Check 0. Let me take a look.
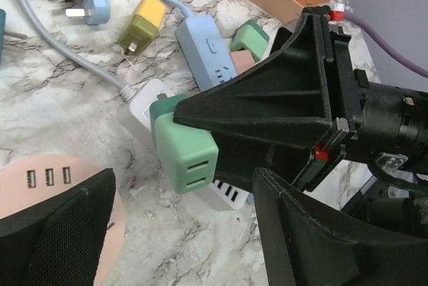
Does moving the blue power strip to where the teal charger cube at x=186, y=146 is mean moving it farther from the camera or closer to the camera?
closer
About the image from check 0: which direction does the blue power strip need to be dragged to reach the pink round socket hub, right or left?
left
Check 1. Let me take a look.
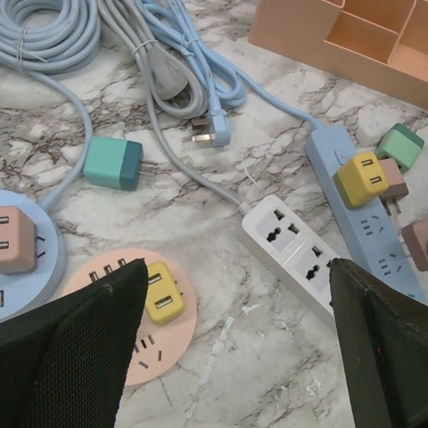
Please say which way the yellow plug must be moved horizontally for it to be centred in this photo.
left
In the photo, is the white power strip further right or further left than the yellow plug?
left
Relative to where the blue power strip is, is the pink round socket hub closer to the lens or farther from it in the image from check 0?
closer
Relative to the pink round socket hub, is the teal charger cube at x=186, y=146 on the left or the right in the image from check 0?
right
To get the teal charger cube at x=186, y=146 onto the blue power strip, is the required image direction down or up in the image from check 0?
up
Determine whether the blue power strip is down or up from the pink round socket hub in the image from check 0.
up
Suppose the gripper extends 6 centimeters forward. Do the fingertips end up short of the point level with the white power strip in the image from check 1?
yes
